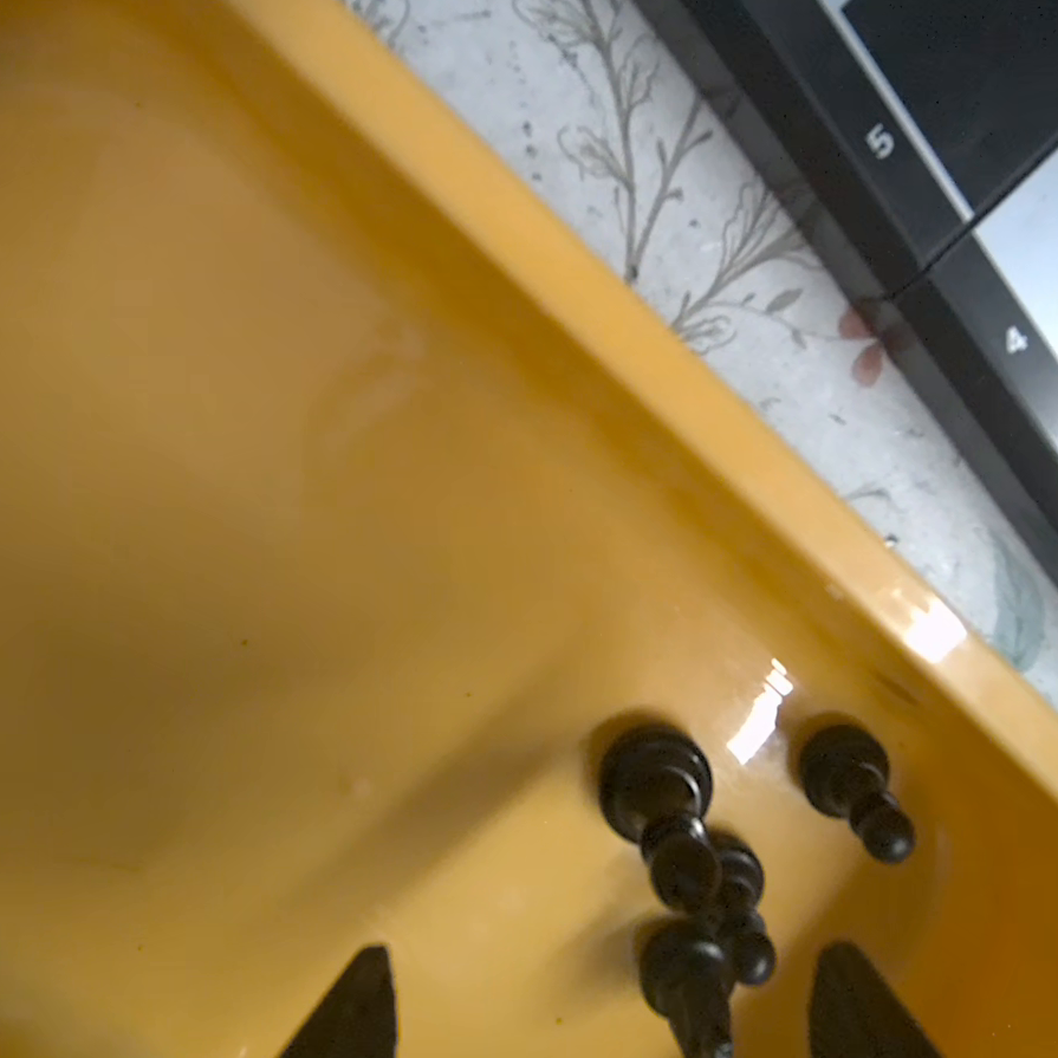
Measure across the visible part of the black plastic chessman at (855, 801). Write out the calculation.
Real size ~ 2.2 cm
Endpoints: (827, 727), (878, 860)
Size in the image = sqrt((878 - 827)**2 + (860 - 727)**2) = 142 px
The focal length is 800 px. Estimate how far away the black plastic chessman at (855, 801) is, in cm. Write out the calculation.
Distance from the camera = focal length * real size / size in the image = 800 * 2.2 / 142 = 12.4 cm
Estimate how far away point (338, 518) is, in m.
0.126
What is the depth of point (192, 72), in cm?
10.8
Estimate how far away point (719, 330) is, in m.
0.128
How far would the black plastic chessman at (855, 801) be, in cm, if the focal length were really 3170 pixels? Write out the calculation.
Distance from the camera = focal length * real size / size in the image = 3170 * 2.2 / 142 = 49.1 cm
